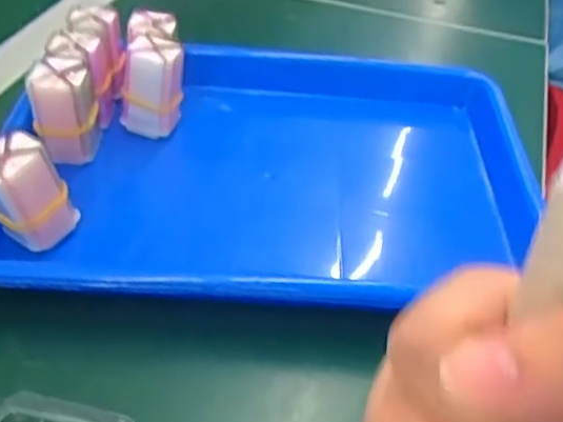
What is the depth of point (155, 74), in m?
0.462
